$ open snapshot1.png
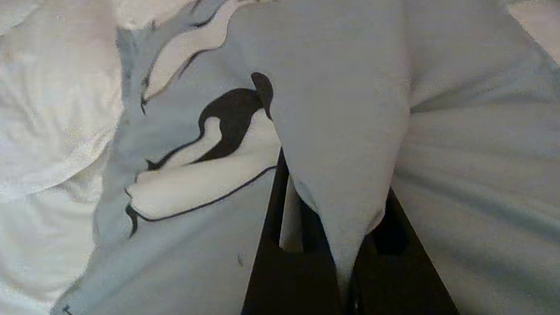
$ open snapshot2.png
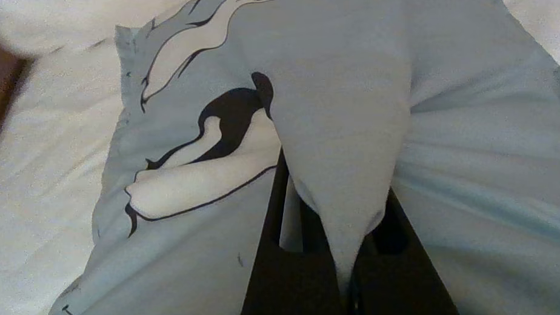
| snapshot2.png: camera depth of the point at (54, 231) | 29.1 in |
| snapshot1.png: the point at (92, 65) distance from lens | 30.1 in |
